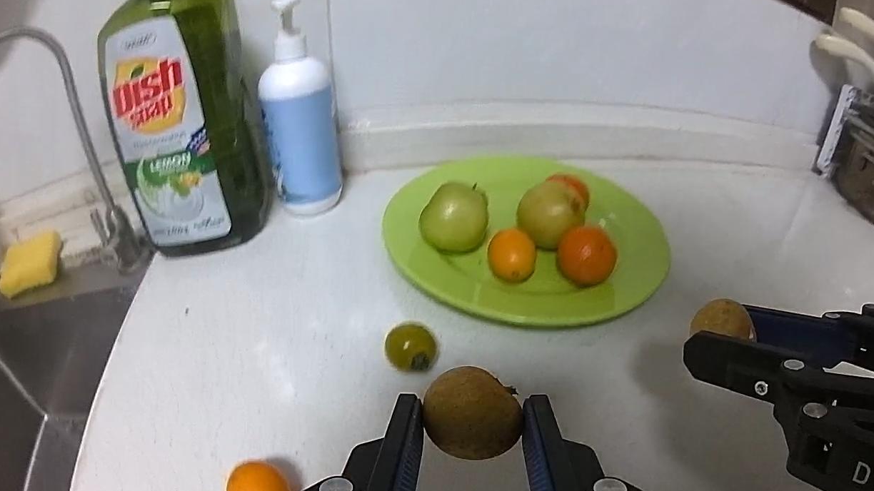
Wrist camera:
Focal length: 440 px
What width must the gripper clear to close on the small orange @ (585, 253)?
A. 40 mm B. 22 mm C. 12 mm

A

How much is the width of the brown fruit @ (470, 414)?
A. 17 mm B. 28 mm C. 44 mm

B

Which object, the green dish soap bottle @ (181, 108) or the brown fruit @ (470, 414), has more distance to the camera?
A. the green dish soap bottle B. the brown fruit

A

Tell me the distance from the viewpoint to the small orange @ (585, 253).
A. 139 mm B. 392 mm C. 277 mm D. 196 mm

C

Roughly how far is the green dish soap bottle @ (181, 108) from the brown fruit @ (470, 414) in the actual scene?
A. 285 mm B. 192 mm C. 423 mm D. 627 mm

A

